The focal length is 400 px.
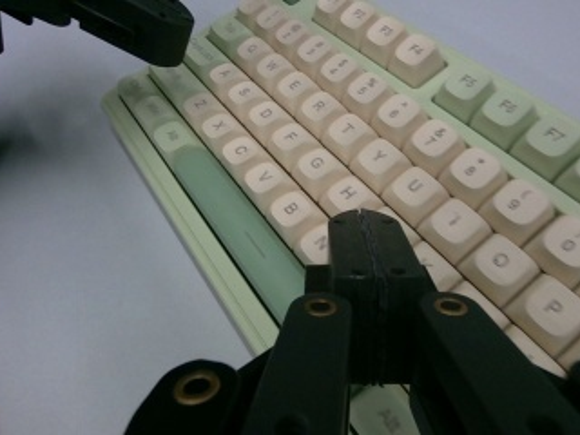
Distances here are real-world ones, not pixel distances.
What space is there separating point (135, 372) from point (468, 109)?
16.2cm

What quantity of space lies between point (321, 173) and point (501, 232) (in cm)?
6.6

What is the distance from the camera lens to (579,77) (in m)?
0.181

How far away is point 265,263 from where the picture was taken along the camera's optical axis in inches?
5.37

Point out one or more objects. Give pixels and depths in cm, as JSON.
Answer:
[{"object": "keyboard", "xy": [412, 171], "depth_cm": 13.8}]

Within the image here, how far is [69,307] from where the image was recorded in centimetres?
17.9

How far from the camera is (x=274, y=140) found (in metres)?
0.162

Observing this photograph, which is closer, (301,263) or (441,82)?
(301,263)

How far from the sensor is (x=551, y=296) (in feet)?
0.347

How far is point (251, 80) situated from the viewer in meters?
0.192

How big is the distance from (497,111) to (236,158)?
0.331 ft

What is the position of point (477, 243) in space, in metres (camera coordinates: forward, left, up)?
(0.120, -0.060, -0.008)

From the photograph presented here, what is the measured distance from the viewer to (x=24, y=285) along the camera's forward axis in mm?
190

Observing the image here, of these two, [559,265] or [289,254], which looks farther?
[289,254]

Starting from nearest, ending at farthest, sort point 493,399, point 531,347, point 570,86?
point 493,399
point 531,347
point 570,86

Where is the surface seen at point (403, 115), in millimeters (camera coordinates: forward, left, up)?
(148, -44, 39)

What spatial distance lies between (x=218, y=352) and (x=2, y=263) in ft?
0.403

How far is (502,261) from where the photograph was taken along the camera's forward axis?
0.375 feet
